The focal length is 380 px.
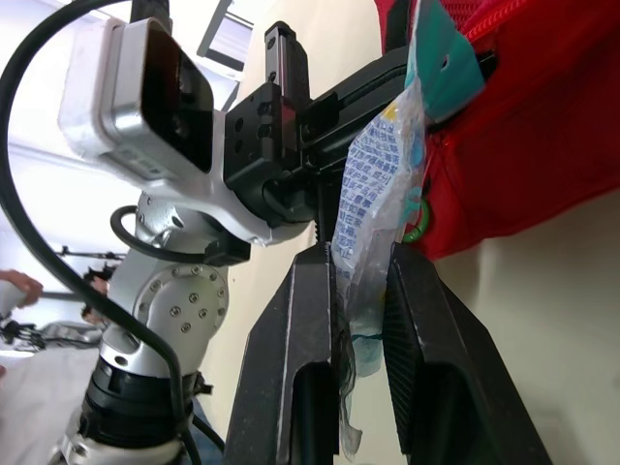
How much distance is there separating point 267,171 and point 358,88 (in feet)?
0.144

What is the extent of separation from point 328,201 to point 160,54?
3.00 inches

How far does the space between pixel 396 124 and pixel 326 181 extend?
73mm

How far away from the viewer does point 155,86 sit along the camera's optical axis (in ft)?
0.393

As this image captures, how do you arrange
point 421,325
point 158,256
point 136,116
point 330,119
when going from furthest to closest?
point 158,256, point 330,119, point 136,116, point 421,325

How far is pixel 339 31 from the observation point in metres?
0.325

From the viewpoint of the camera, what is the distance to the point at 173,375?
21.3cm

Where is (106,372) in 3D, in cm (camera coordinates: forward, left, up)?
(21.7, 11.9, -8.3)

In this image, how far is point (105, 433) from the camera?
213 mm

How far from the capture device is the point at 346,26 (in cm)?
31.5

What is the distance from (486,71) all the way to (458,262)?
83mm

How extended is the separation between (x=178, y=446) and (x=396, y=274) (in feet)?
0.749

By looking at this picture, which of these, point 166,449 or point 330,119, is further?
point 166,449

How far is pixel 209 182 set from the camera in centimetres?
15.0

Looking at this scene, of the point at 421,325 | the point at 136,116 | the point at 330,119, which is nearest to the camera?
the point at 421,325

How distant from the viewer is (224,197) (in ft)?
0.507

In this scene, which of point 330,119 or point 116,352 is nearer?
point 330,119

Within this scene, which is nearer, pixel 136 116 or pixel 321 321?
pixel 321 321

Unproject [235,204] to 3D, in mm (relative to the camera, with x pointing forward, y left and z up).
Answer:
(159, 32, 10)

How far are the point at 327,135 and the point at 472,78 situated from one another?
5.0 cm

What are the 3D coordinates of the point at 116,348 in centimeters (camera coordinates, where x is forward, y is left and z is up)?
(21.2, 11.0, -6.7)

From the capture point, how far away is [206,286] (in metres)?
0.226

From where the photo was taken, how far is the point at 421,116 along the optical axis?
77 mm
